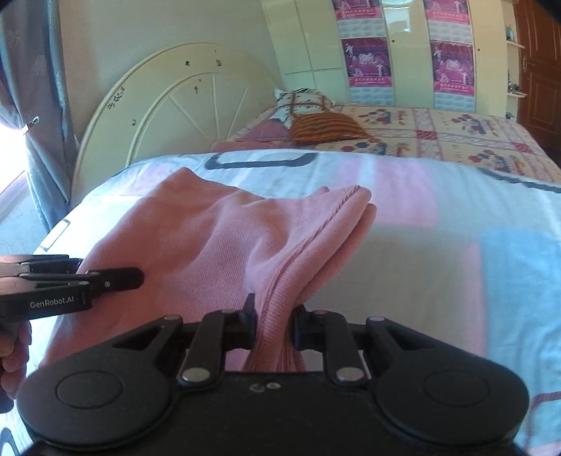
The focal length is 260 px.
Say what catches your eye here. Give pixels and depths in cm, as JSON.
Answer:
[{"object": "sheet", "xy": [455, 228], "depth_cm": 26.6}, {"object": "cream arched headboard", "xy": [182, 105], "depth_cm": 111.3}]

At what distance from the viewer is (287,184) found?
0.424m

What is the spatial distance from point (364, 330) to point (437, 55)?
2351 mm

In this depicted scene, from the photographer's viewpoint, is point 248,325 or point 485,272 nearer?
point 248,325

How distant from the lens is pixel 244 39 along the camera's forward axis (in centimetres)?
150.6

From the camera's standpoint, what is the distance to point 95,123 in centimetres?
75.0

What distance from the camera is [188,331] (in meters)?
0.086

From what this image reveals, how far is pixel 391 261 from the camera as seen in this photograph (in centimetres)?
26.0

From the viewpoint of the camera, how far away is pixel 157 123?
1017 millimetres

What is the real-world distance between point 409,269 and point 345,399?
0.765ft

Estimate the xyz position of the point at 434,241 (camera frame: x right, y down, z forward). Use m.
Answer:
(0.182, 0.001, 0.261)

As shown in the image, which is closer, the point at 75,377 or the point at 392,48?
the point at 75,377

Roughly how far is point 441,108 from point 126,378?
2459 mm

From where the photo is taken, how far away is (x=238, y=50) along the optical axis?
1.418m

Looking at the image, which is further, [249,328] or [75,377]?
[249,328]

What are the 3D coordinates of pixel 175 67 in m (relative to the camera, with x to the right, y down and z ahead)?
(-0.490, -0.852, 1.016)

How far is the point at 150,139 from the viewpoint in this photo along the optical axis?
100.3 centimetres

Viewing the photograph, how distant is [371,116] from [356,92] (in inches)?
29.08
